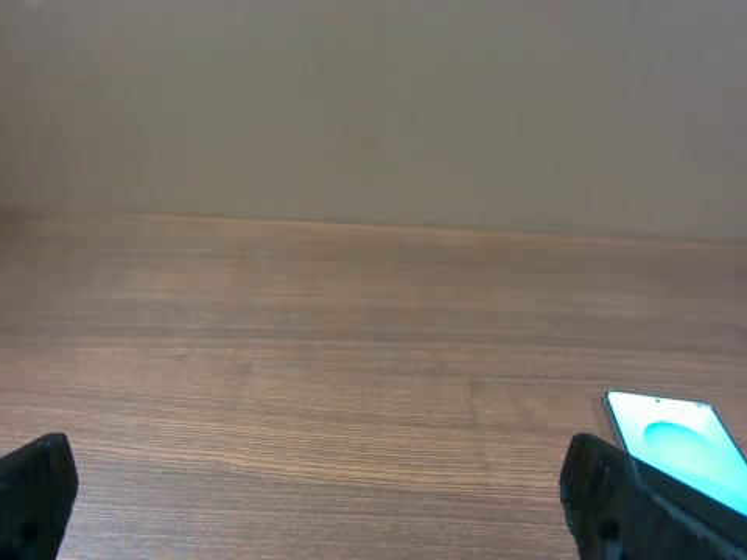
Along where the gripper points, the separation between its tips and the phone located at (x=671, y=430) is seven inches.
Relative to my fingers, the phone located at (x=671, y=430) is on my right.
